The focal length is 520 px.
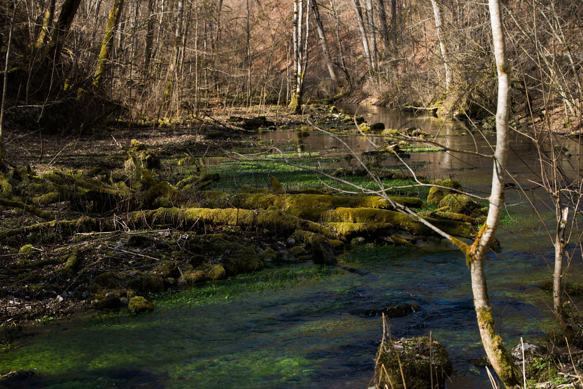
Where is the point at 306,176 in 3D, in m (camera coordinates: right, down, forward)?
(0.35, -0.44, 12.51)

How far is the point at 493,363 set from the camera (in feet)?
10.2

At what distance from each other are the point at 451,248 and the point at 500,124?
5034 mm

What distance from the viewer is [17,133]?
15.2 metres

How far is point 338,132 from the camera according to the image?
3508 millimetres

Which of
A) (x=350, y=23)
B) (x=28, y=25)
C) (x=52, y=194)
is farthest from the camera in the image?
(x=350, y=23)

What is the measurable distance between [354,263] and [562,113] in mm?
14242

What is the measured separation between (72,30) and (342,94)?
90.6ft

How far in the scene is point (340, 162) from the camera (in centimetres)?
1539

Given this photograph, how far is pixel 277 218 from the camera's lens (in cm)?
809

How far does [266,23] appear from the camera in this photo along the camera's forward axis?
56.0m

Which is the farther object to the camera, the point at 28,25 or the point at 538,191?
the point at 28,25

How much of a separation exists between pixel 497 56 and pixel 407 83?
28.0 m

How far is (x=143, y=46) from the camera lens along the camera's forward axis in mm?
28297

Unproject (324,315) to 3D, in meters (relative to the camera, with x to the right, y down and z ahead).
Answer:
(0.34, 1.27, 5.42)

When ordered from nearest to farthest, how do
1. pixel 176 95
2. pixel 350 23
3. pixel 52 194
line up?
1. pixel 52 194
2. pixel 176 95
3. pixel 350 23

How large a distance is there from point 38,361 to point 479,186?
911 cm

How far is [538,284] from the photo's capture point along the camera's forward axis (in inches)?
235

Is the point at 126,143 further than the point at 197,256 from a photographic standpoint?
Yes

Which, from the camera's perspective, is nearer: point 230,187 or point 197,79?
point 230,187

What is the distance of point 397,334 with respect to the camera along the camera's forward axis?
4.79m

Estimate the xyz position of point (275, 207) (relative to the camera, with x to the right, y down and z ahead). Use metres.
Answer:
(-0.27, 0.21, 8.41)

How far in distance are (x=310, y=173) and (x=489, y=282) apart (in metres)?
7.38
